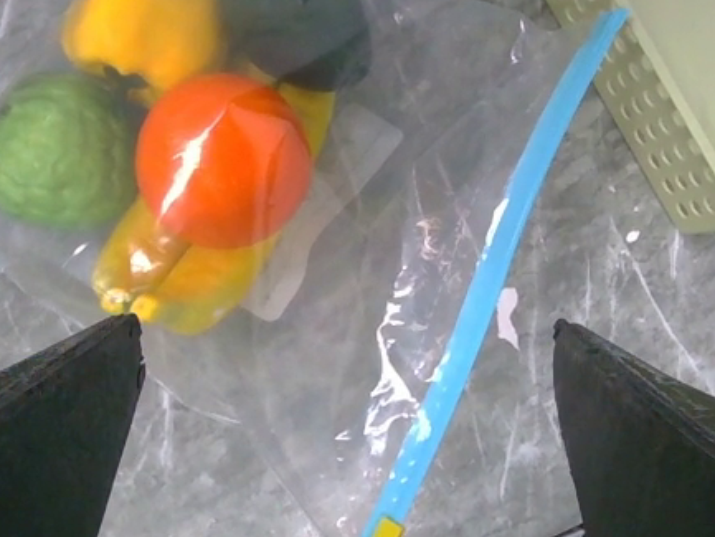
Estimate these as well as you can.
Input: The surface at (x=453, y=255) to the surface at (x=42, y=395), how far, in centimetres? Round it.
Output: 30 centimeters
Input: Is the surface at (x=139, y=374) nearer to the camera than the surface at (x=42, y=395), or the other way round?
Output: The surface at (x=42, y=395)
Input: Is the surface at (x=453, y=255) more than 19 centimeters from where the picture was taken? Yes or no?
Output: Yes
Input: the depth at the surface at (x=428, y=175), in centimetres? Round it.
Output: 39 centimeters
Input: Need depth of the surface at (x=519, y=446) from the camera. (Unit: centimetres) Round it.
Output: 39 centimeters
